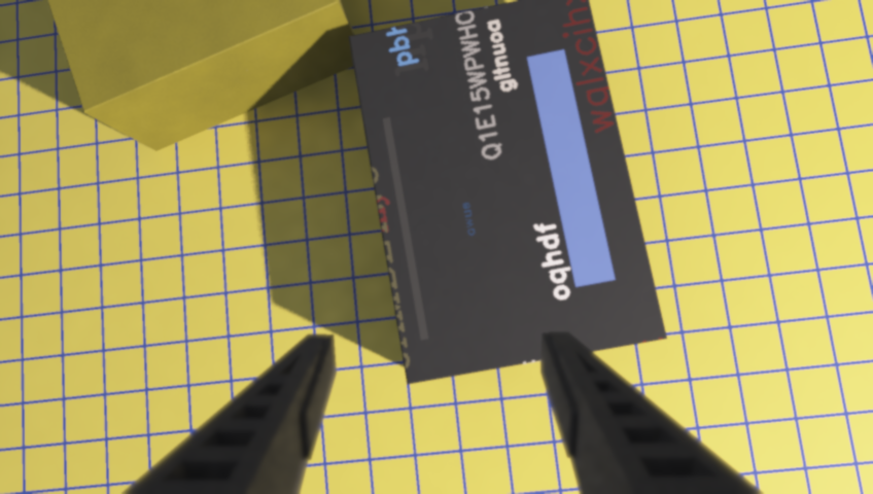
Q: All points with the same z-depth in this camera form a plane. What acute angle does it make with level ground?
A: 9°
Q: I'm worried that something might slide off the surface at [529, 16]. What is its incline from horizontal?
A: 0°
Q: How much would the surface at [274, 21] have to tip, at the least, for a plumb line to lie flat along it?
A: 89°
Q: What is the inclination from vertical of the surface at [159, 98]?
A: 0°
